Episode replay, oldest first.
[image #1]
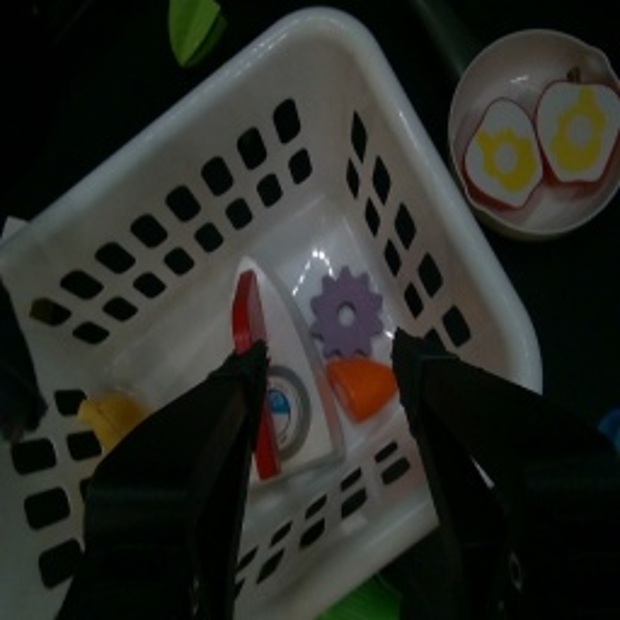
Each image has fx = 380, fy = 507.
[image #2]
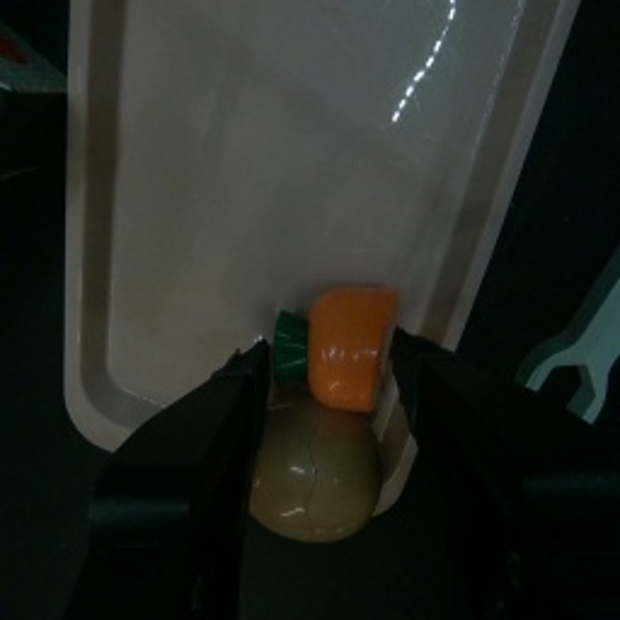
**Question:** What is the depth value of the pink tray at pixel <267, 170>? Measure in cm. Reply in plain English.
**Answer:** 14.5 cm or so.

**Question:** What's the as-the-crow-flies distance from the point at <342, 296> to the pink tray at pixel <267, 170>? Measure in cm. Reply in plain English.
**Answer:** Roughly 4.6 cm in a straight line.

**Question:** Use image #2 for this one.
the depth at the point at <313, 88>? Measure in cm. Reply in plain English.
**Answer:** Roughly 13.7 cm.

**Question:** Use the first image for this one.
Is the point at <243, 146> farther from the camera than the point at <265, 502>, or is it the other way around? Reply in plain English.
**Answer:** That would be the point at <243, 146>.

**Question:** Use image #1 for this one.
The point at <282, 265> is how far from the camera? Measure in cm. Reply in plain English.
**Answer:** Roughly 31.8 cm from the viewpoint.

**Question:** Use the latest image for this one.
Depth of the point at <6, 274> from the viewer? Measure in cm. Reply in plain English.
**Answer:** The depth is 15.9 cm.

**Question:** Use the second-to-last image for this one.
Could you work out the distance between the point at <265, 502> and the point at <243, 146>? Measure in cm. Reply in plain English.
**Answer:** Looks like 23.1 cm.

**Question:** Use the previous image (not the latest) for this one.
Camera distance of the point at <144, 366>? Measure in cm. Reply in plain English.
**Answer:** About 32.0 cm from the camera.

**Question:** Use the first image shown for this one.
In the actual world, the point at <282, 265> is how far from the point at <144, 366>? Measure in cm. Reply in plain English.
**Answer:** Just about 13.3 cm.

